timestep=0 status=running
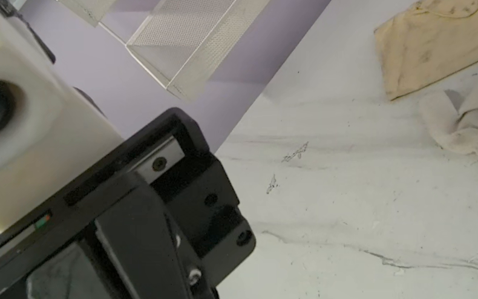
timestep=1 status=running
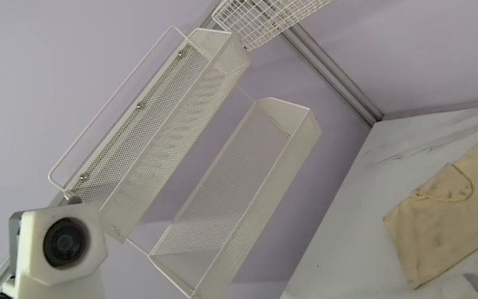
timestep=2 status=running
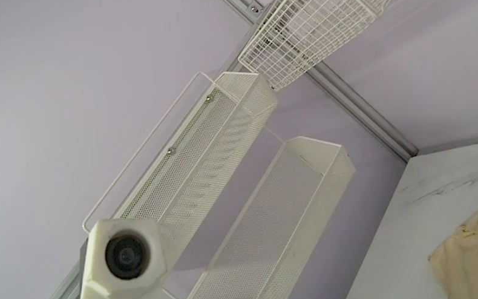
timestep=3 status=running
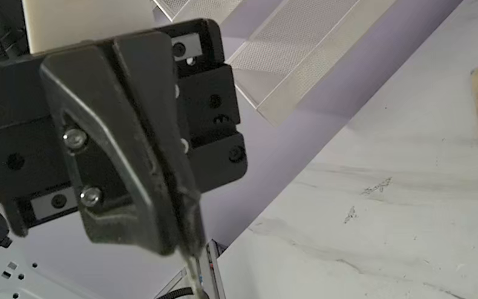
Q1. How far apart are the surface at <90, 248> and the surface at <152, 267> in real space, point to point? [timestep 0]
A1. around 2.4 cm

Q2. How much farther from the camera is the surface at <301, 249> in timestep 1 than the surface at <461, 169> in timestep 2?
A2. 12.7 cm

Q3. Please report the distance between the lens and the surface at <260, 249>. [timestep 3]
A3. around 70.7 cm

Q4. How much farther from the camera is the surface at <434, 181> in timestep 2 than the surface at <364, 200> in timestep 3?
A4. 12.9 cm

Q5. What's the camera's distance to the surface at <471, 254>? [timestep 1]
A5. around 50.2 cm

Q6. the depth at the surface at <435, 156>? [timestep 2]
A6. around 76.1 cm

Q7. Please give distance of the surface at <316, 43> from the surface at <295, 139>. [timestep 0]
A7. around 18.6 cm

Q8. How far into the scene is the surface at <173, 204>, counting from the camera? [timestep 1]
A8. around 72.1 cm

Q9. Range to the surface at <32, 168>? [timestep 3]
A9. around 15.7 cm

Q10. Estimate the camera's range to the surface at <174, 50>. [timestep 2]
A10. around 75.0 cm

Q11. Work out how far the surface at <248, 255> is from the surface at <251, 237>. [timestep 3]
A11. around 3.6 cm

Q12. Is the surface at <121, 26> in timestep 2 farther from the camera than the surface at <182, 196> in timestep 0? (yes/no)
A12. yes

